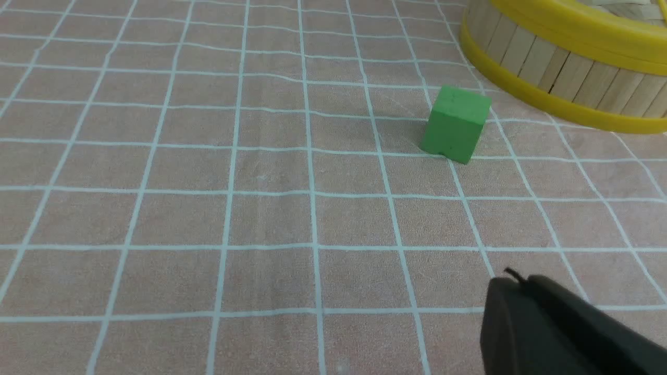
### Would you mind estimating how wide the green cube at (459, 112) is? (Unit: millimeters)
I'd estimate 33 mm.

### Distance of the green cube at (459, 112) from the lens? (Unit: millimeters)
It's roughly 297 mm from the lens.

